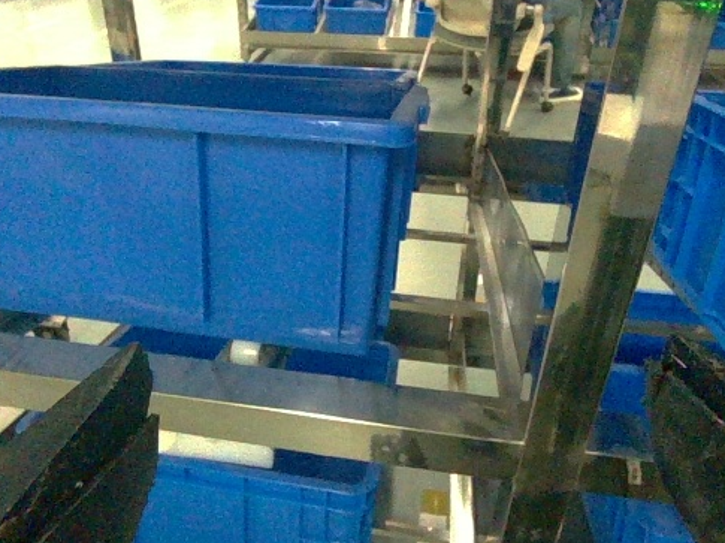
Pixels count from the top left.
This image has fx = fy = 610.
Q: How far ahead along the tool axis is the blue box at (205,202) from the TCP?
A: 29.5 centimetres
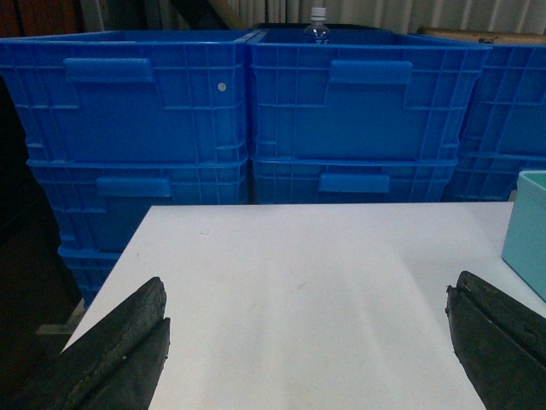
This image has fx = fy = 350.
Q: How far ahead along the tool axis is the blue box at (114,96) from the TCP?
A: 37.2 centimetres
